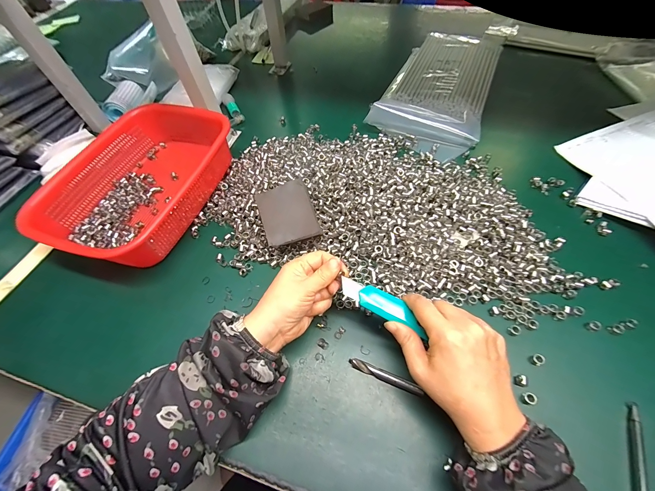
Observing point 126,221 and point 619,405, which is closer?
point 619,405

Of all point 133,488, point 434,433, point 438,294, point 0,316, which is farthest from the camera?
point 0,316

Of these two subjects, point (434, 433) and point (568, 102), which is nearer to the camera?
point (434, 433)

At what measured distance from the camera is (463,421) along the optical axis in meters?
0.214

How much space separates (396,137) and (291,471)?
518 mm

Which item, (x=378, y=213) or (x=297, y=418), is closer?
(x=297, y=418)

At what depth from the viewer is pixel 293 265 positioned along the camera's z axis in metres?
0.297

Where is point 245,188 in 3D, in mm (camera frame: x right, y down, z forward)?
(-128, -89, 432)

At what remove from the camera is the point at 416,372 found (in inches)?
9.31

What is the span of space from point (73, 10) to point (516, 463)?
75.19 inches

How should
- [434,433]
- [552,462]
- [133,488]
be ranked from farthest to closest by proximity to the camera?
[434,433] → [133,488] → [552,462]

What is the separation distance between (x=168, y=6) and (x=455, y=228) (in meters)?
0.485

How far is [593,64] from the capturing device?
2.093 feet

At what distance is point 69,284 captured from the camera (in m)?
0.398

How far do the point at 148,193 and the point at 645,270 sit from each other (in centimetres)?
71.6

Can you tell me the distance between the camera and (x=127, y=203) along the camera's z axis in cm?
44.3

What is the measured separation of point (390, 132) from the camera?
53.6 cm

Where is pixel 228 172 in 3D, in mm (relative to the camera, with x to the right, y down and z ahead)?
(-175, -129, 487)

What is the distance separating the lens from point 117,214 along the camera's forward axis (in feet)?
1.421

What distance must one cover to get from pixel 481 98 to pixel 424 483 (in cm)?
62.2

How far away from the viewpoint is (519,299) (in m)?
0.331

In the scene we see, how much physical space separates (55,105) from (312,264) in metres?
0.648

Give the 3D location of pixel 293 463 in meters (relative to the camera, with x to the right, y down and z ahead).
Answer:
(-0.033, 0.206, 0.261)
